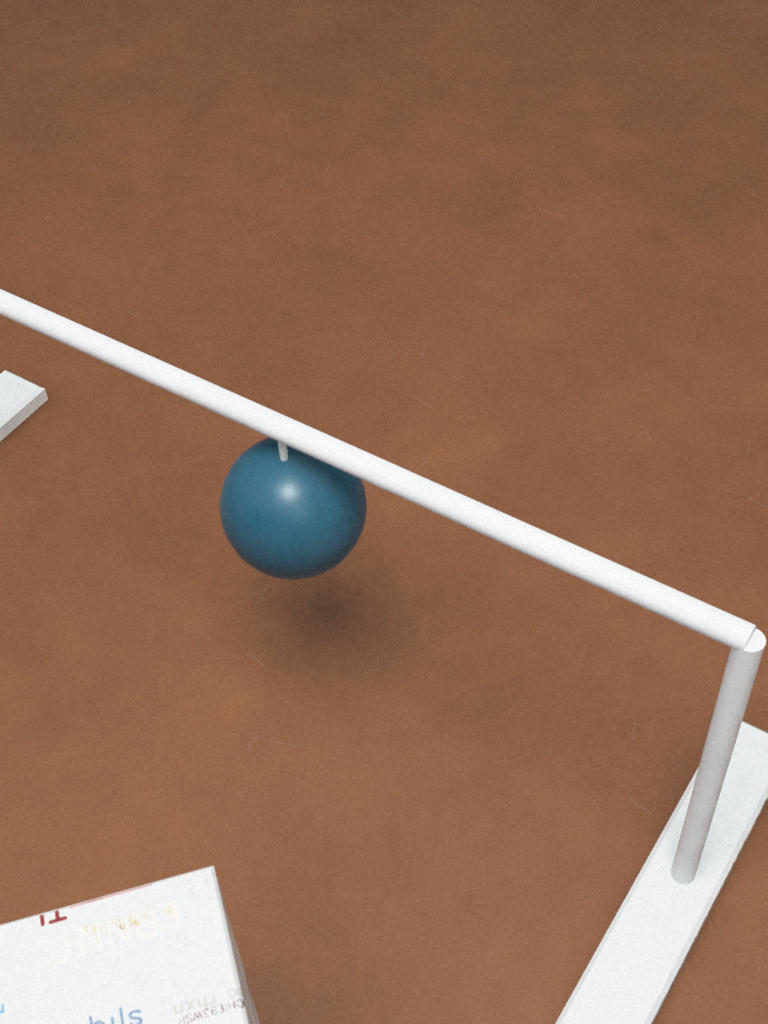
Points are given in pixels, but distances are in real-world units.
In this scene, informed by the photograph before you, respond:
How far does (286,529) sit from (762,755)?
0.233 metres

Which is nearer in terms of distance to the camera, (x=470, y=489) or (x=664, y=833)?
(x=664, y=833)

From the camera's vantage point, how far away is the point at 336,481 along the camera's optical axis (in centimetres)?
49.6

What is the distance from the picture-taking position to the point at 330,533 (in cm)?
49.5

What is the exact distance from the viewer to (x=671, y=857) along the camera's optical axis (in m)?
0.538

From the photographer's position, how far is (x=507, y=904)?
0.540 meters

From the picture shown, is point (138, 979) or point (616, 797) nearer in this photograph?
point (138, 979)

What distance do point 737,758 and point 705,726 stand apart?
0.028 metres

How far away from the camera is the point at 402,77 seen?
953 millimetres

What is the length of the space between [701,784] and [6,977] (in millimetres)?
270

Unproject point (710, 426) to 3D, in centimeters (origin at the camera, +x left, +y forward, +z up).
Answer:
(-17.4, 71.3, 4.6)

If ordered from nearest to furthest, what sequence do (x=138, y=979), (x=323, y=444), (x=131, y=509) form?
(x=138, y=979), (x=323, y=444), (x=131, y=509)

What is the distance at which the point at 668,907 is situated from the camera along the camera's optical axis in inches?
20.64

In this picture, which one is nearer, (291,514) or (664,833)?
(291,514)

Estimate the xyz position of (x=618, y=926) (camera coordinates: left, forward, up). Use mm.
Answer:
(-91, 520, -161)

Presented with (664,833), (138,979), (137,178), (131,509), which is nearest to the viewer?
(138,979)

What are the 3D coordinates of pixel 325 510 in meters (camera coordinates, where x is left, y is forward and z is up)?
(0.022, 0.491, 0.001)

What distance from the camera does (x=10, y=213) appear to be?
86.3 centimetres

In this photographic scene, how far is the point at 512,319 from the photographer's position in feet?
2.546

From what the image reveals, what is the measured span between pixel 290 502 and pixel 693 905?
225 mm

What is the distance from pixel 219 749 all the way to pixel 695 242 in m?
0.439

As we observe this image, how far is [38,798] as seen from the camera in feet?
1.904

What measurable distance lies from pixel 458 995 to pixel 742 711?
0.170 metres
